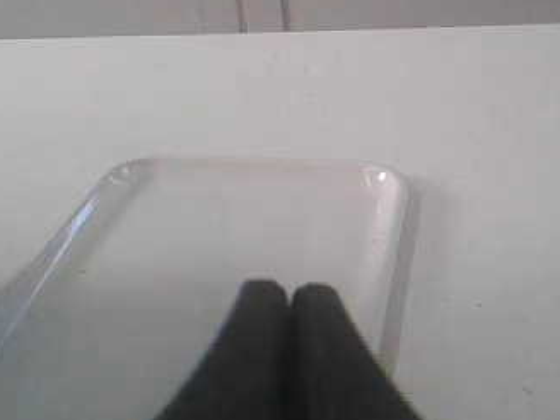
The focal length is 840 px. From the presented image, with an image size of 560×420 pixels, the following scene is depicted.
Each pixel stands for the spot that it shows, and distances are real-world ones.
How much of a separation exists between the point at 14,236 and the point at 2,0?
0.424 metres

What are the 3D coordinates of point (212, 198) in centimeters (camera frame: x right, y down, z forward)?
(-4.1, -0.7, 51.4)

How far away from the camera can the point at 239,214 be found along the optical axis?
0.495 meters

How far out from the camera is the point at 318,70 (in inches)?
25.86

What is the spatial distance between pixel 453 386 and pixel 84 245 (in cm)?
23.2

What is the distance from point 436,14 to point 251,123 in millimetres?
294

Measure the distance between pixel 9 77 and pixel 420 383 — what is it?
0.503 metres

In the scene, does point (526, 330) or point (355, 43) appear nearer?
point (526, 330)

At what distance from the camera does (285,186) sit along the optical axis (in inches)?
20.22

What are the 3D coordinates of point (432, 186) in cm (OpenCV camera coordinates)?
(8.9, -1.4, 49.3)

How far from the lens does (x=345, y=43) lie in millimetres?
700

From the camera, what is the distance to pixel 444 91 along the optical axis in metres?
0.598

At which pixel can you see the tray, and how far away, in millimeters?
(171, 313), 427 millimeters

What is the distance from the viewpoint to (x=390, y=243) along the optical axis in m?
0.450

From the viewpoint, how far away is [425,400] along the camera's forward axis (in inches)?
14.13

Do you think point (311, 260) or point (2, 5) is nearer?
point (311, 260)

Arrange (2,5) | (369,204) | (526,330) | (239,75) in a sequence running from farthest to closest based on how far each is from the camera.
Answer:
(2,5)
(239,75)
(369,204)
(526,330)

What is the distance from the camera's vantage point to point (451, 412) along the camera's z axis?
352mm
